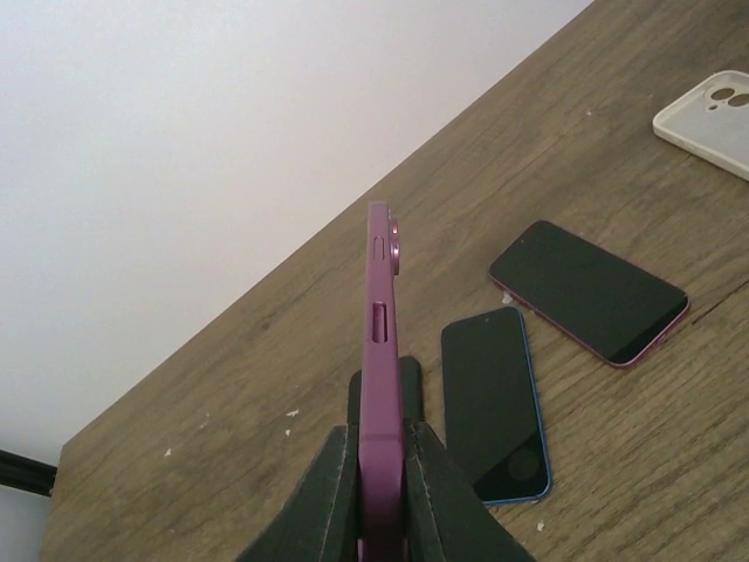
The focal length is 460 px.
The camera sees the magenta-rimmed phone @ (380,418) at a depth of 3.2 in.
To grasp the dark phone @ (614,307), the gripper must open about 2.8 in.
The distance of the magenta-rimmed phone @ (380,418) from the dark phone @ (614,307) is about 11.7 in.
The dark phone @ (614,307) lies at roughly 12.9 in from the camera.
